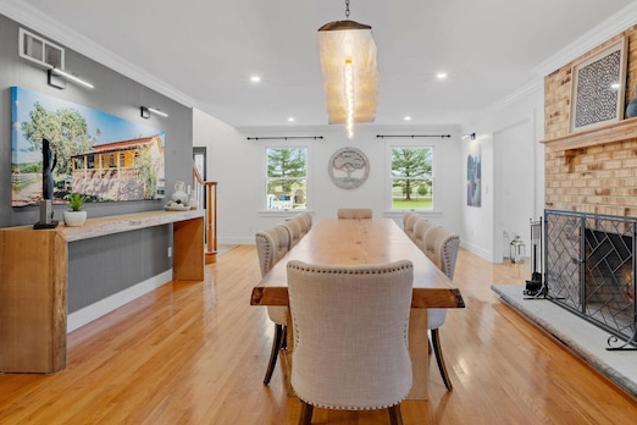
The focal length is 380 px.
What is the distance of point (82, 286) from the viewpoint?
11.4 ft

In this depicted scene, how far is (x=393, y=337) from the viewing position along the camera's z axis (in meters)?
1.47

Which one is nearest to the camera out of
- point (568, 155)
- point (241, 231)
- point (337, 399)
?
point (337, 399)

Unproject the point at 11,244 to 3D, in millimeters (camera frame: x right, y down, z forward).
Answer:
(-1954, 202, 2573)

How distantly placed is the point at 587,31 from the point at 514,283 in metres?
2.81

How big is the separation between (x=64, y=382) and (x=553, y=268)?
4.12 meters

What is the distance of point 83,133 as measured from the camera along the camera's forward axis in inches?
135

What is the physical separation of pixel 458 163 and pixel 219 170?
16.2 feet

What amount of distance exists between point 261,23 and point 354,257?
6.16 feet

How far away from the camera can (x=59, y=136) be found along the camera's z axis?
315 centimetres

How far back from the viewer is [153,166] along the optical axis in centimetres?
451

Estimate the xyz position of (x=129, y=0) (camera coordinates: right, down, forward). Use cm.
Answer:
(-123, -139, 254)

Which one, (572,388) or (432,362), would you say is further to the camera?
(432,362)

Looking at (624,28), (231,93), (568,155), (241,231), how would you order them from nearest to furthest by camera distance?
(624,28) → (568,155) → (231,93) → (241,231)

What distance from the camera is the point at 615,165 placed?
2849 millimetres

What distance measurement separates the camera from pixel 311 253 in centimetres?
239

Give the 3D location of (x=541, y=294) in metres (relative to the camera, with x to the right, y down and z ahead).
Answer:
(2.15, 0.79, 3.64)

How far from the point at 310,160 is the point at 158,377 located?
5767 millimetres

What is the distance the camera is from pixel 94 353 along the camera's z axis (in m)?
2.91

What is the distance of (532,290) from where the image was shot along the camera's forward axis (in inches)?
145

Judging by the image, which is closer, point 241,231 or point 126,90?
point 126,90

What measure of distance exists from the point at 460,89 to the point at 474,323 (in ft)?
9.52

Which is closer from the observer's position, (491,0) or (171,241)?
(491,0)
